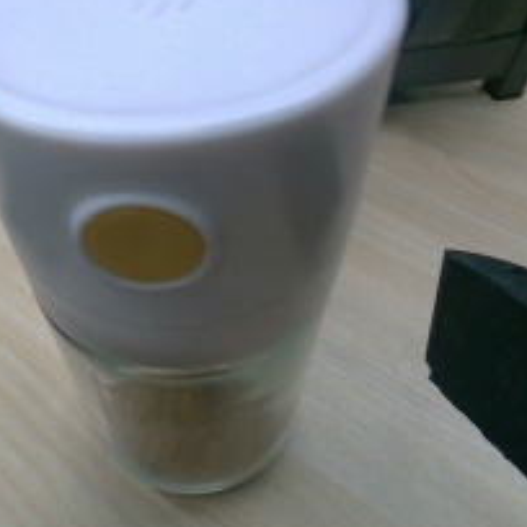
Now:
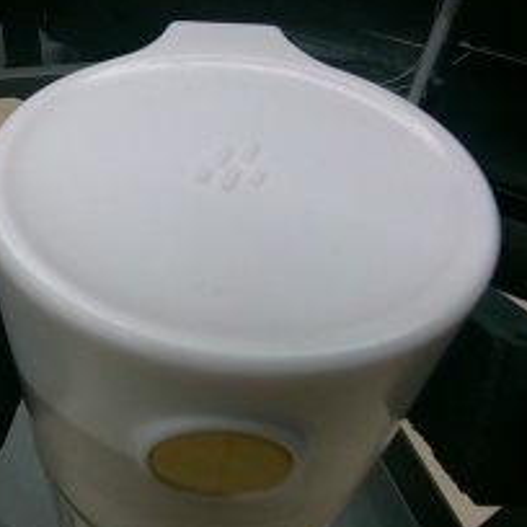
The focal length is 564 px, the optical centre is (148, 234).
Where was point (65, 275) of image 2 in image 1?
moved
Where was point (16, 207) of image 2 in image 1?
moved
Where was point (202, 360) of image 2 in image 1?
moved
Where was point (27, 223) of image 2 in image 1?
moved
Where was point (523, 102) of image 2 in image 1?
out of view
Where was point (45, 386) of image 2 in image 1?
on the gripper
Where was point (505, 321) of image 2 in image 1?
on the gripper
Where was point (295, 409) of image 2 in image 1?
on the gripper
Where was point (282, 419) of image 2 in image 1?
on the gripper
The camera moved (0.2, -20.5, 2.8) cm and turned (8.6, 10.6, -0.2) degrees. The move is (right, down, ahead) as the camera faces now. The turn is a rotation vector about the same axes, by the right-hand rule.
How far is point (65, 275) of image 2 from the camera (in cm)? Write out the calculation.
In image 1: it moved, so can't triangulate
Depth ≈ 5.7 cm
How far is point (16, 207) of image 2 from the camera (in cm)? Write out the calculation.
In image 1: it moved, so can't triangulate
Depth ≈ 6.3 cm
